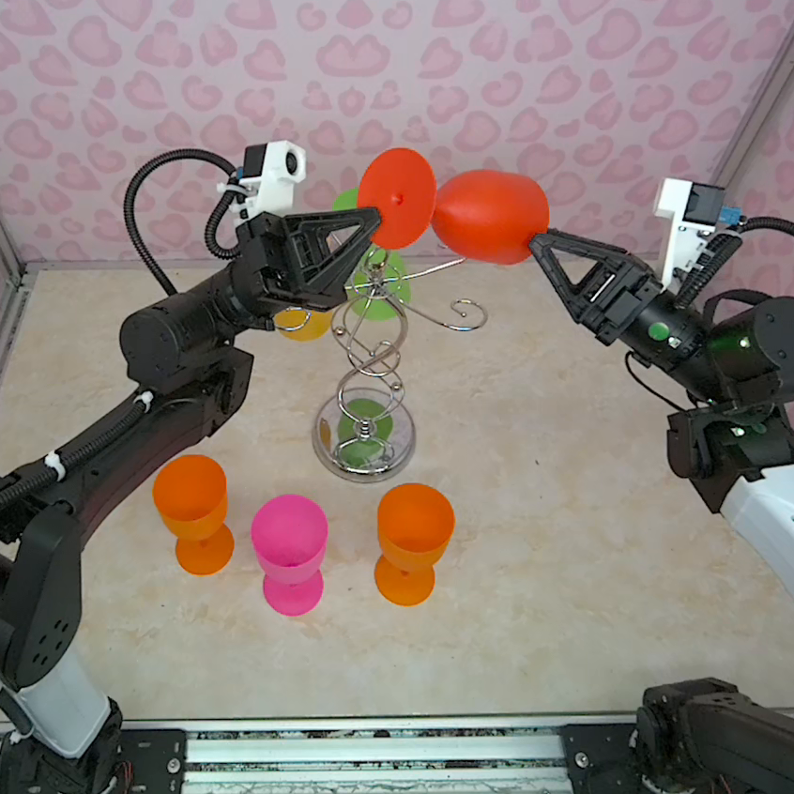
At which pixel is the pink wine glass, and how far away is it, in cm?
(292, 556), 73.0 cm
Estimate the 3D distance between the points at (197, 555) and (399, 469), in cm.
29.3
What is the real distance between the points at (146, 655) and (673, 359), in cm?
66.1
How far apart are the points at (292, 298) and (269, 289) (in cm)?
3.8
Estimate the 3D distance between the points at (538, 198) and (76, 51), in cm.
68.2
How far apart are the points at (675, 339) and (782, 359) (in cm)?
8.7
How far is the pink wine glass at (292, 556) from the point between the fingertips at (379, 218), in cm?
38.1
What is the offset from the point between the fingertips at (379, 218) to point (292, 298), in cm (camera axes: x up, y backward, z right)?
-6.1, -3.4, -6.8
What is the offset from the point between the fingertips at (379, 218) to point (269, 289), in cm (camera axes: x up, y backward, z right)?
-5.5, -0.1, -8.5
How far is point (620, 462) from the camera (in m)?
0.981
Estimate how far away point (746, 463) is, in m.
0.531
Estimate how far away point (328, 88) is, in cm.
101.5
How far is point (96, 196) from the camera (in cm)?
114.3
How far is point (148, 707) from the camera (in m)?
0.796
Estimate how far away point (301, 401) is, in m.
1.049
